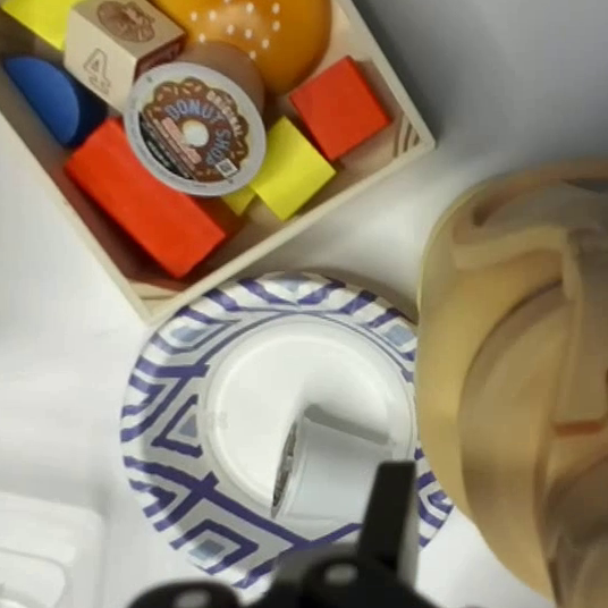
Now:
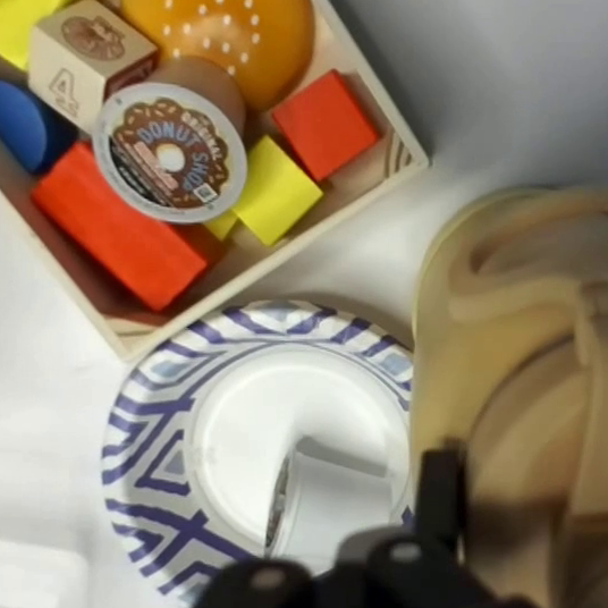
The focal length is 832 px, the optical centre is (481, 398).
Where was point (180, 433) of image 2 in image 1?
[195, 398]
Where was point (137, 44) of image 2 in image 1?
[166, 28]
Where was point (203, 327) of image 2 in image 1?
[220, 295]
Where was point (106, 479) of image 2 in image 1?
[124, 437]
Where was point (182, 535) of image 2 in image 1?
[193, 495]
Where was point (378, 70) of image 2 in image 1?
[390, 58]
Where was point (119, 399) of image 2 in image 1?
[139, 362]
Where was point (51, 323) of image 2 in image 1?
[76, 290]
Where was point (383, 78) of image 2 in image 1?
[395, 65]
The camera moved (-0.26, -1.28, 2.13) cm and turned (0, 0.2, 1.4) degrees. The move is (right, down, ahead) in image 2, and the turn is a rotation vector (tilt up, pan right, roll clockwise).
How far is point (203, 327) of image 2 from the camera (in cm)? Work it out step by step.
Same point in image 1: (220, 295)
Lens distortion: small
Without the rotation = (220, 295) rotated by (0, -0.2, -1.4) degrees = (214, 301)
Parallax in y = 301 - 327 = -26 px
Pixels from centre = 301 - 398 = -97 px
Depth = (focal length * move down - pixels from centre * move ahead) / parallax = (832 * (-1.28) - (-97) * 2.13) / (-26) = (-1064.96 - (-206.61)) / (-26) = -858.35 / (-26) = 33.0 cm
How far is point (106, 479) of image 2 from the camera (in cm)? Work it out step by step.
Same point in image 1: (124, 437)
Lens distortion: small
Without the rotation = (124, 437) rotated by (0, -0.2, -1.4) degrees = (122, 446)
Parallax in y = 446 - 479 = -33 px
Pixels from centre = 446 - 398 = 48 px
Depth = (focal length * move down - pixels from centre * move ahead) / parallax = (832 * (-1.28) - 48 * 2.13) / (-33) = (-1064.96 - 102.24) / (-33) = -1167.2 / (-33) = 35.4 cm
